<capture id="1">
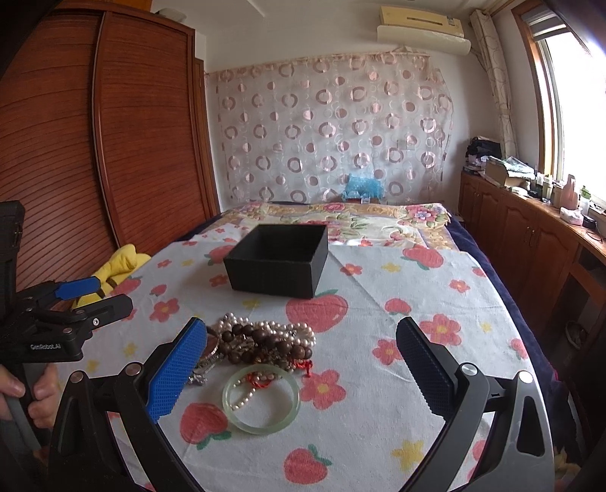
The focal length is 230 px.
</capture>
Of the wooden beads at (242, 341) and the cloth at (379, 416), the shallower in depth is the cloth.
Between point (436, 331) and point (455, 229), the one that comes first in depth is point (436, 331).
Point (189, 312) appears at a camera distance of three hundred three millimetres.
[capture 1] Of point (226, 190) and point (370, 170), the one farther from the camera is point (226, 190).
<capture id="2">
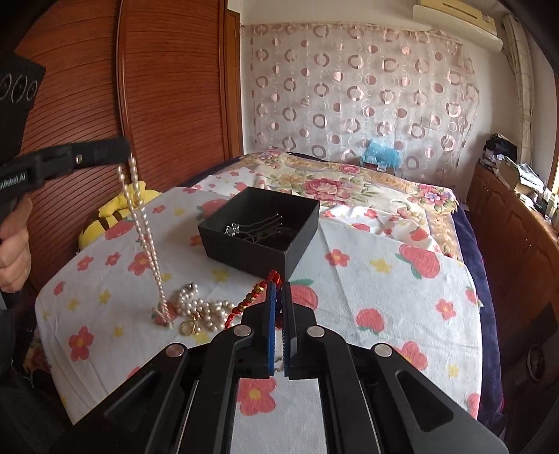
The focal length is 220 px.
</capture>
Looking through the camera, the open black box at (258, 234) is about three hundred one millimetres away.
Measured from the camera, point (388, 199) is one thousand thirty-four millimetres away.
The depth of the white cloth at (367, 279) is two hundred sixty-five millimetres.
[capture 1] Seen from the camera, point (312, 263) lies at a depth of two hundred ninety-three millimetres.
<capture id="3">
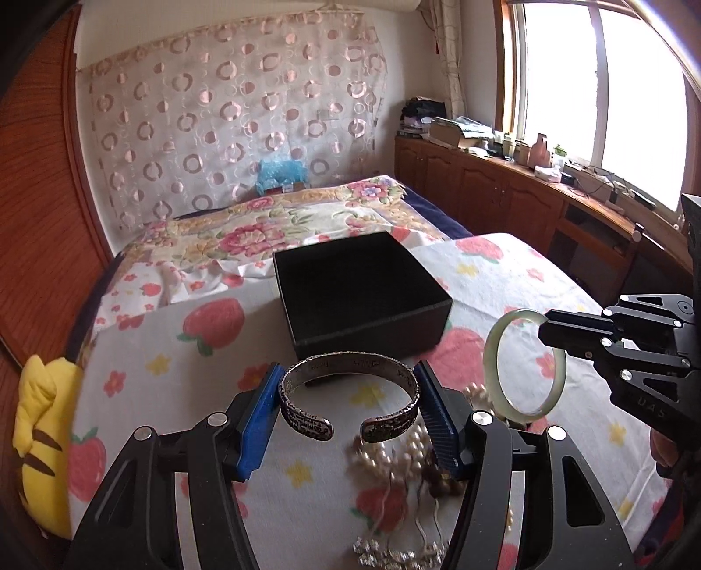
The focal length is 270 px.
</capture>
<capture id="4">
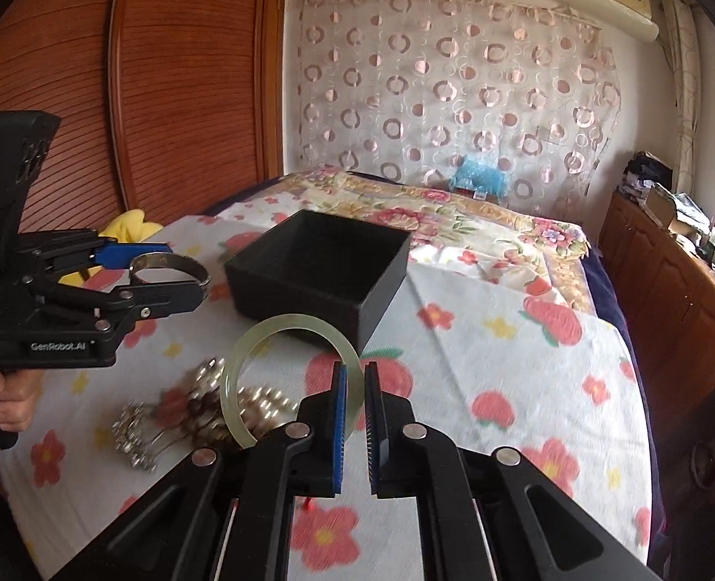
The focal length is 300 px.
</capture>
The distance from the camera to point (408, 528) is one hundred thirty-one millimetres.
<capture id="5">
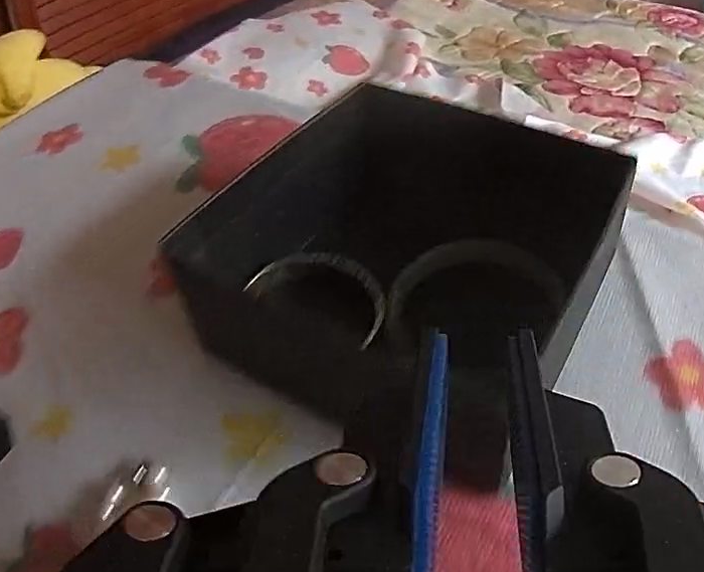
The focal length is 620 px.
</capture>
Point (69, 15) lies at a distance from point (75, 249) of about seven hundred seventy millimetres.
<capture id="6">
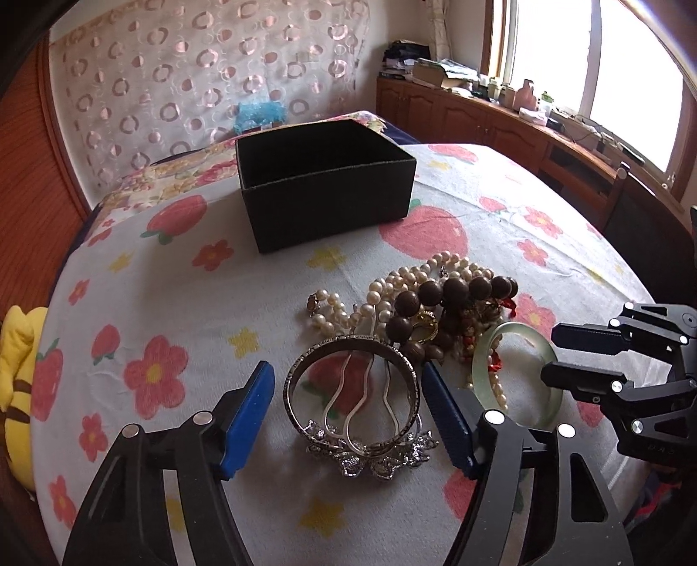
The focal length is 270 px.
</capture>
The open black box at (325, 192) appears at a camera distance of one hundred seventy millimetres.
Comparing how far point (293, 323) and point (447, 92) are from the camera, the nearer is point (293, 323).
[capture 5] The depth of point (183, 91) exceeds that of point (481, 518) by two hundred seventeen millimetres.
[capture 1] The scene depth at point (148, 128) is eight hundred forty-four millimetres.
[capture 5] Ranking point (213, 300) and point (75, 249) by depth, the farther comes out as point (75, 249).
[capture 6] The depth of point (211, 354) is one hundred forty-three millimetres.
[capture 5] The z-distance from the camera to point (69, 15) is eight hundred sixty-three millimetres.
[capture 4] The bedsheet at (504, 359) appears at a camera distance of two hundred thirty-six millimetres.
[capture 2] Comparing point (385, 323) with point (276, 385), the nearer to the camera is point (276, 385).
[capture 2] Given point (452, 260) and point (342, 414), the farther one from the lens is point (452, 260).
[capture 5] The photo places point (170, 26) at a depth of one thousand fifty-three millimetres.
